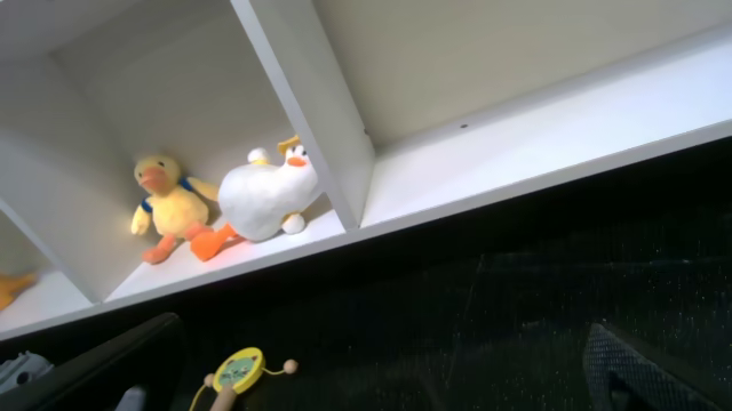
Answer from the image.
For the small yellow rattle drum at x=240, y=371 to switch to the other side of the gripper, must it move right or left in the camera's view?
right
In a top-to-bottom list of what's in the photo, would the small yellow rattle drum at x=240, y=371 be placed after the yellow duck plush at x=174, y=207?
yes
